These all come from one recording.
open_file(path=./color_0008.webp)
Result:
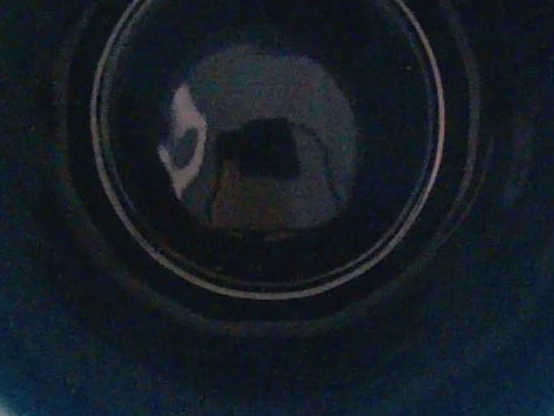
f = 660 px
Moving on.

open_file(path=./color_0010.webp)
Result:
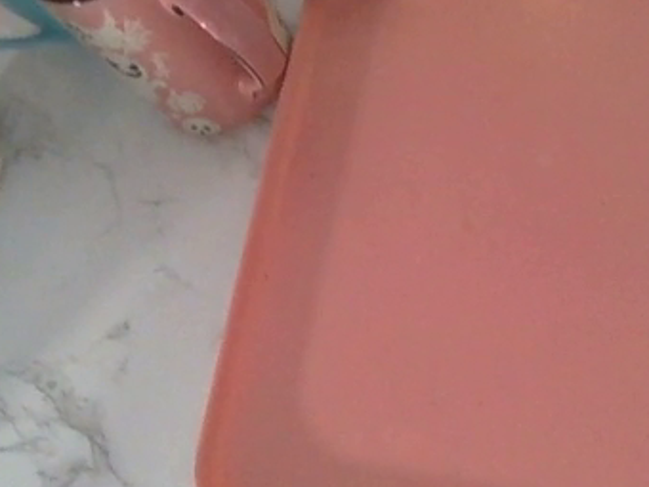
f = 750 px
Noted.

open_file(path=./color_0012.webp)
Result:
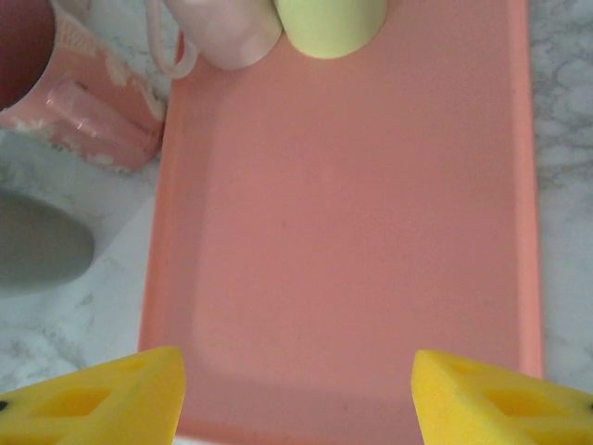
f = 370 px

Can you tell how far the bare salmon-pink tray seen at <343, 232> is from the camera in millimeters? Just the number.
259

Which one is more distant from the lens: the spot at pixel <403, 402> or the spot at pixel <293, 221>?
spot at pixel <293, 221>

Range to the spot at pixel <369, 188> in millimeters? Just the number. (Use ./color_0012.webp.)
259

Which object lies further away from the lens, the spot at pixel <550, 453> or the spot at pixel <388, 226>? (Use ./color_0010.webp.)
spot at pixel <388, 226>

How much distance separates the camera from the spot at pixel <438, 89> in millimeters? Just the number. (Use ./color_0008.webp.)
118

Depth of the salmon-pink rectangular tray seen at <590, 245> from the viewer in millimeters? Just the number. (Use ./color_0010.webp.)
322

